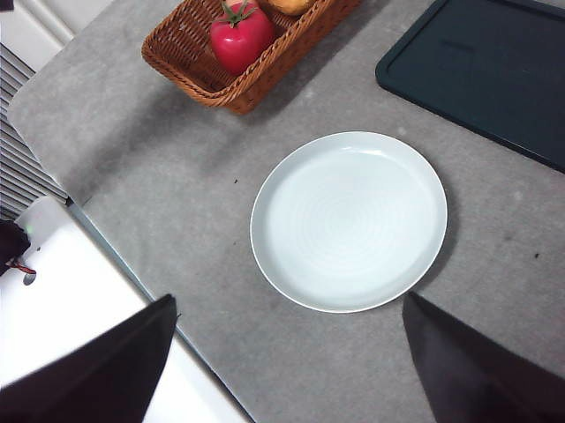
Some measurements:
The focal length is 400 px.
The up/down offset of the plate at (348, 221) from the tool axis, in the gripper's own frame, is 77 mm down.
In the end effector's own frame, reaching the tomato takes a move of 58 mm left, 92 mm up and 399 mm forward.
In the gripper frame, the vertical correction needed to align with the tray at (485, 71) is 57 mm up.
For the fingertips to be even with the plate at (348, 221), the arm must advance 250 mm.
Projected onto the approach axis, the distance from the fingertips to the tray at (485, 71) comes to 322 mm.
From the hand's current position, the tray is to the right.
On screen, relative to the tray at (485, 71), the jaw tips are lower.
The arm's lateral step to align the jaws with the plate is 56 mm right.
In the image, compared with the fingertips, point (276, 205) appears higher.
